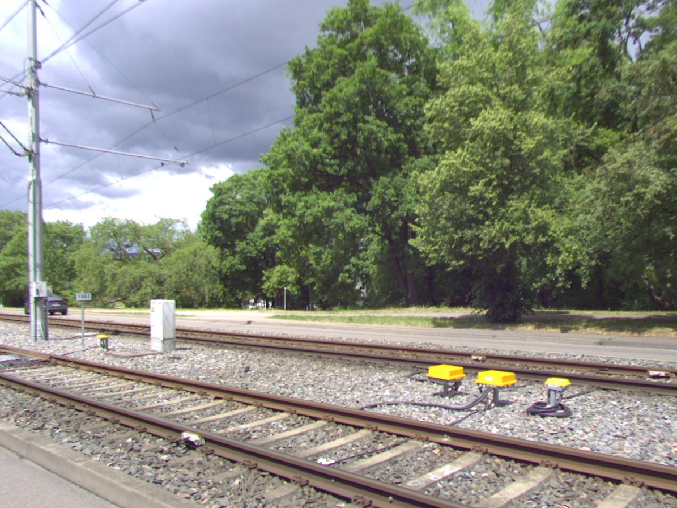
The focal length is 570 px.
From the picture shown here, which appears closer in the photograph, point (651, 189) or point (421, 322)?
point (651, 189)

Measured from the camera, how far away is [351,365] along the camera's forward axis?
1044 centimetres

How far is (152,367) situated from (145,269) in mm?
49075

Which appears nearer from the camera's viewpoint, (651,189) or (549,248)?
(651,189)

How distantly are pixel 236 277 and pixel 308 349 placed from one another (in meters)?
52.5

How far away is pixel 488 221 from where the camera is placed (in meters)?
16.6

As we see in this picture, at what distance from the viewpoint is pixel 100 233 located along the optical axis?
6118cm

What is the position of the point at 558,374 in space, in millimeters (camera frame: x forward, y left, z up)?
(7770, -3135, -1660)

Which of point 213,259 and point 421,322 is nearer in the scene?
point 421,322

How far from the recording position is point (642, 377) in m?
8.18

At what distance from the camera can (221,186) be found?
6814cm

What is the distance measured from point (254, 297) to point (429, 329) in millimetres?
49292

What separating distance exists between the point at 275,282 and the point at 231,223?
26.6 ft

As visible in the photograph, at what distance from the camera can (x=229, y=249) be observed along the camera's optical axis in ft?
217

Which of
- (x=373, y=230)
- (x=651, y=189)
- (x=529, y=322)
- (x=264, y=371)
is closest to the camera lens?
(x=264, y=371)

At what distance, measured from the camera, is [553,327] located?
54.8 ft

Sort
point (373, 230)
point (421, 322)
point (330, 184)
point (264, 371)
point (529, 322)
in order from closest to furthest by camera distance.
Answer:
point (264, 371) → point (529, 322) → point (421, 322) → point (373, 230) → point (330, 184)

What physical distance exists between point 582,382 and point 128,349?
11212 mm

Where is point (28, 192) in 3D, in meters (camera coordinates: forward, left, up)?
(17.15, 8.93, 1.71)

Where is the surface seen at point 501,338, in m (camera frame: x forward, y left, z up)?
(15.89, -4.68, -2.35)

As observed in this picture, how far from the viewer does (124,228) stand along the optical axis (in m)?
60.2

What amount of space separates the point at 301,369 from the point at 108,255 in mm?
53591

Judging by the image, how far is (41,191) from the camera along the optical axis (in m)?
17.3
